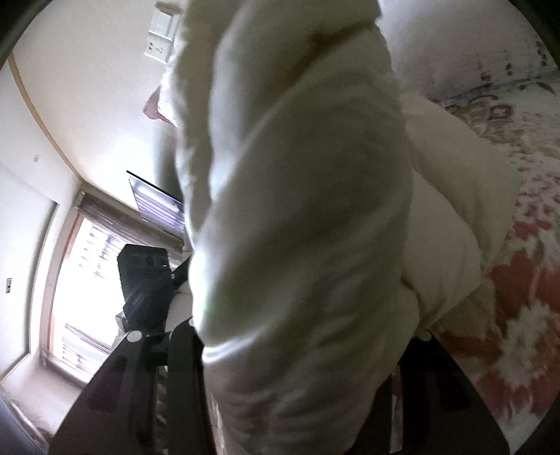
What's the z-distance of pixel (130,323) from the camera? Reply in plain English. -> It's roughly 20.2 centimeters from the lens.
What's the z-distance of pixel (127,347) from the camera? Reply in plain English. -> It's roughly 5.7 centimeters from the lens.
What's the z-distance of pixel (162,269) from the camera? Reply in plain English. -> It's roughly 28.3 centimeters from the lens.
What's the z-distance of pixel (127,301) from the camera? Reply in plain English. -> It's roughly 21.7 centimeters from the lens.
What's the z-distance of pixel (431,375) from the camera? Reply in plain English. -> It's roughly 4.7 centimeters from the lens.
What's the z-distance of pixel (177,382) from the camera? Reply in plain English. -> It's roughly 4.8 centimeters from the lens.
i need the depth for pixel (124,381)
Reply in plain English. -> It's about 4.3 centimeters away.
What distance is there between pixel (177,382) and pixel (127,301)? Reply in plain English. -> Around 23.6 centimeters.
